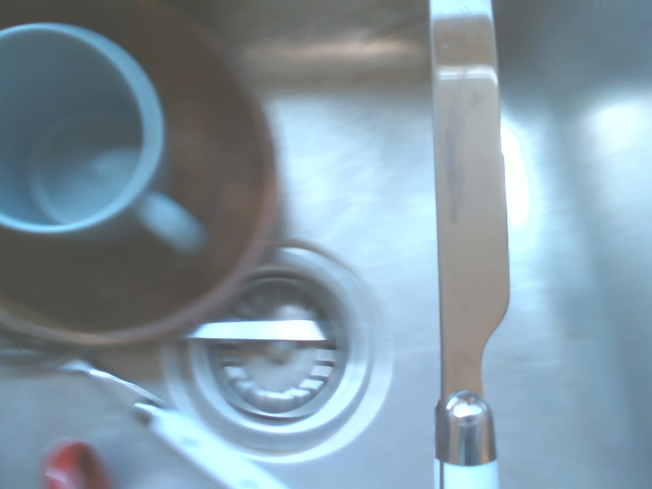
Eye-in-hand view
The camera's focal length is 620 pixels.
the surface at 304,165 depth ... 365 millimetres
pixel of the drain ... 273,368
